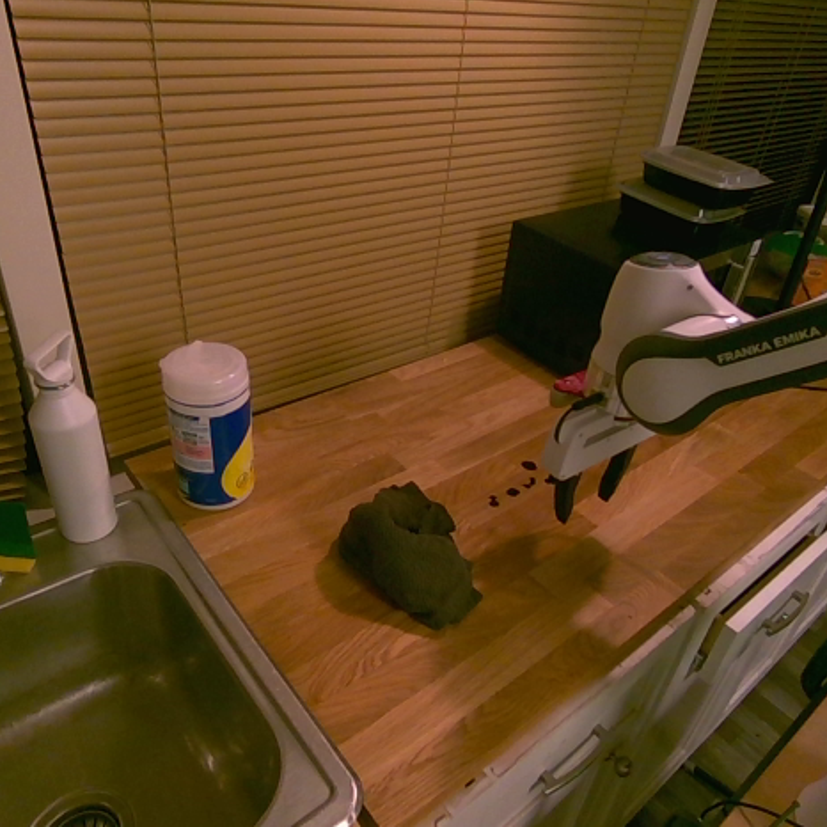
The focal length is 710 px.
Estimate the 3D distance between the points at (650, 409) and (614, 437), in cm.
18.8
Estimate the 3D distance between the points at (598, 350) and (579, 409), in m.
0.072
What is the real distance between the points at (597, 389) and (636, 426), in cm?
9.7
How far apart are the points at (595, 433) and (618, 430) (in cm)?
4.7
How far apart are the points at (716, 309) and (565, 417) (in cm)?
18.8
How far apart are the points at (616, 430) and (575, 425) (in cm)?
8.2
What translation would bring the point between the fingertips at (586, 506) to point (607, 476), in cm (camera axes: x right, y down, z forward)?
3.0, -3.9, 0.8
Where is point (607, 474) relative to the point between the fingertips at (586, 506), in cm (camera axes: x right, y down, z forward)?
3.0, -4.1, 0.7
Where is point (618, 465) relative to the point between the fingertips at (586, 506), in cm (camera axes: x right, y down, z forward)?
3.8, -5.5, -1.2
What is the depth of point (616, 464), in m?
0.921
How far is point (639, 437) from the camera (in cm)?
88.2
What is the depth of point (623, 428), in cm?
84.8
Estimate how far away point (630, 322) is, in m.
0.744
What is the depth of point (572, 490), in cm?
86.0
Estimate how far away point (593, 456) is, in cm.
83.3
